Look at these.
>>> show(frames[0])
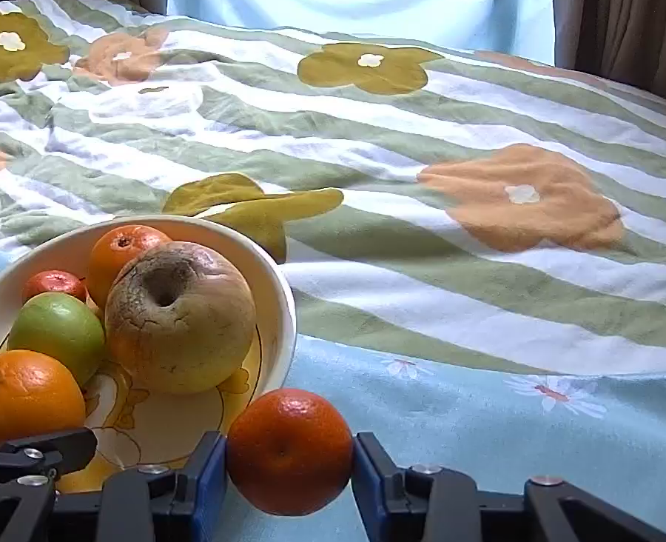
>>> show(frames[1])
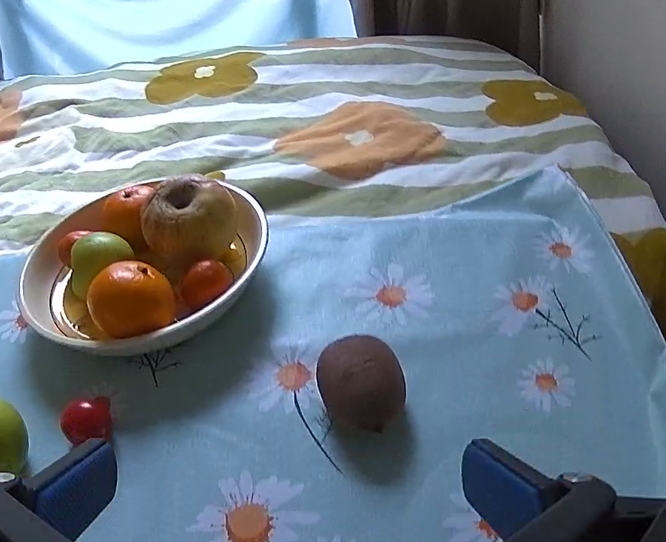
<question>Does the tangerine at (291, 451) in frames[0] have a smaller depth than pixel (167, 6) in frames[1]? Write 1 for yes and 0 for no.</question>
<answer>1</answer>
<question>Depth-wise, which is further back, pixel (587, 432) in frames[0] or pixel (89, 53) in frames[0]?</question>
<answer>pixel (89, 53) in frames[0]</answer>
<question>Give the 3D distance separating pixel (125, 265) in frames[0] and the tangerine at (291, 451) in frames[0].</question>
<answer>0.16 m</answer>
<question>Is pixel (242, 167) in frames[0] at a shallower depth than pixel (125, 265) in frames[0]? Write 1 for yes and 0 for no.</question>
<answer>0</answer>
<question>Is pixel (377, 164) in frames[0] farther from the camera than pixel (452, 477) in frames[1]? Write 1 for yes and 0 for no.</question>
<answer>1</answer>
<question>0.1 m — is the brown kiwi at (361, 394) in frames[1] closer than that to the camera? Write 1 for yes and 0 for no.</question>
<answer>0</answer>
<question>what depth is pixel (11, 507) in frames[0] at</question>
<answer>0.08 m</answer>
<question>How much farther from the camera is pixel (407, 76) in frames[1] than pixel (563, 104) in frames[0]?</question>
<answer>0.21 m</answer>
